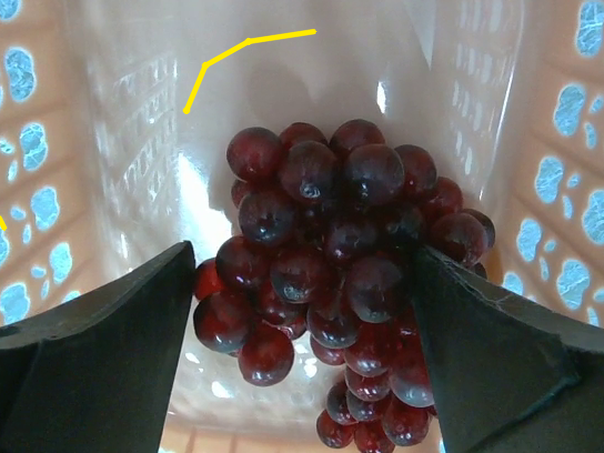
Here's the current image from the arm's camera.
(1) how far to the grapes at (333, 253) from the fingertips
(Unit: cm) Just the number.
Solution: 2.7
